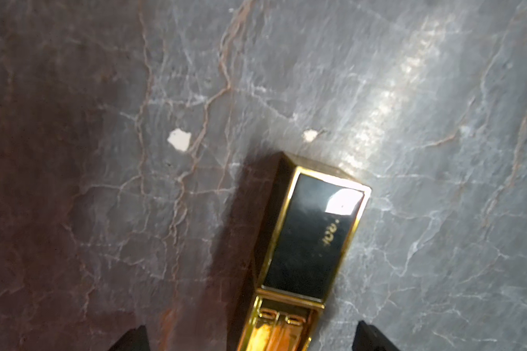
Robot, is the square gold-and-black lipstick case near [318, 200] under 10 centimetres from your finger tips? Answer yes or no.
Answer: Yes.
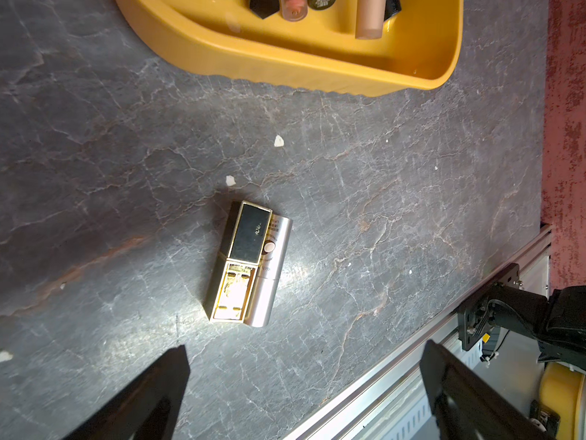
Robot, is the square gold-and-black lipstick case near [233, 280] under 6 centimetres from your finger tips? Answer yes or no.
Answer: No.
